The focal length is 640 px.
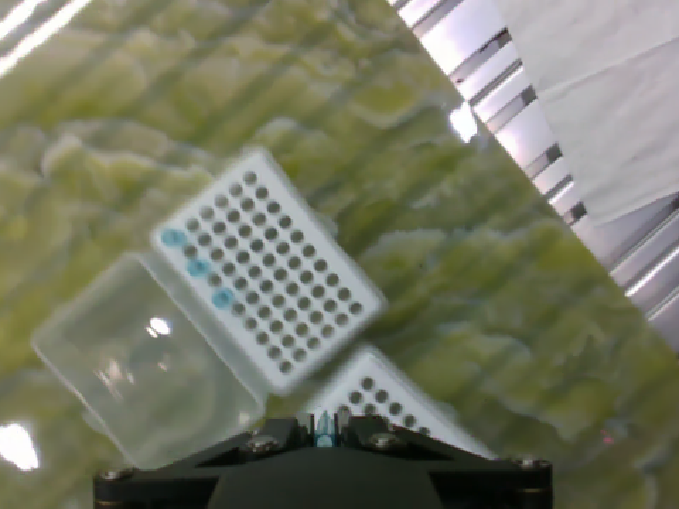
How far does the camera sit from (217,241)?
0.344 m

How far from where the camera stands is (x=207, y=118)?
39.3 cm

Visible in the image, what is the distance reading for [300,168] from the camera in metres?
0.396

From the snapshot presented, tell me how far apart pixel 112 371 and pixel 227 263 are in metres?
0.119

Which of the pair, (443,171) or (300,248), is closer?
(300,248)

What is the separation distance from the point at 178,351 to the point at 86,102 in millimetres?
168

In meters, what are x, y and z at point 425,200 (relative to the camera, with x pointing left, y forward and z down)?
(-0.055, 0.399, -0.033)

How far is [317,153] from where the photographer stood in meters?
0.396

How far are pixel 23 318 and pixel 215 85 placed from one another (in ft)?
0.628

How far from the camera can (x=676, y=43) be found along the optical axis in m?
0.403

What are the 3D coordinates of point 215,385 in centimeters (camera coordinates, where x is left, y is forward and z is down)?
(8.0, 39.8, 8.6)

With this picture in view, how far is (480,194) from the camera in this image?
40.1 cm

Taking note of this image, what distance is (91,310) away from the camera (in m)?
0.394

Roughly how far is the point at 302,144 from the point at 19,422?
25.2cm

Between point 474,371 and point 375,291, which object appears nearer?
point 375,291

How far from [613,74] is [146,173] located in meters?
0.304

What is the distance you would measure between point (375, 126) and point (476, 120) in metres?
0.065

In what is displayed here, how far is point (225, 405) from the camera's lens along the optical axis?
1.307ft

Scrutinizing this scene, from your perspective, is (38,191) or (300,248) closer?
(300,248)

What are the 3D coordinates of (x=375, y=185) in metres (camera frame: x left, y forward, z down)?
(-0.023, 0.398, -0.042)

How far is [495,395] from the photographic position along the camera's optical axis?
1.331 ft
